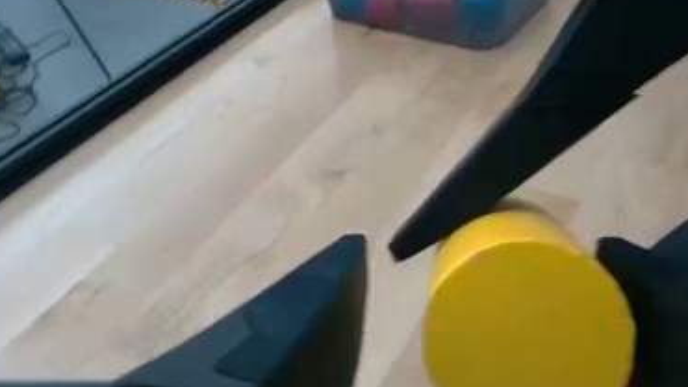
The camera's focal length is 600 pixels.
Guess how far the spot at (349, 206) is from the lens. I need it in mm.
363 mm

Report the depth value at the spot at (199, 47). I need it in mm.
538 mm

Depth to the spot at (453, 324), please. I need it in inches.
3.1 in

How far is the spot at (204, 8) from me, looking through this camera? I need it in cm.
278.8 cm

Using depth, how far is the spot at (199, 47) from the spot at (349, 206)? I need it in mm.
255 mm

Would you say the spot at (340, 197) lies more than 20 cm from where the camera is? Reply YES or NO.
YES

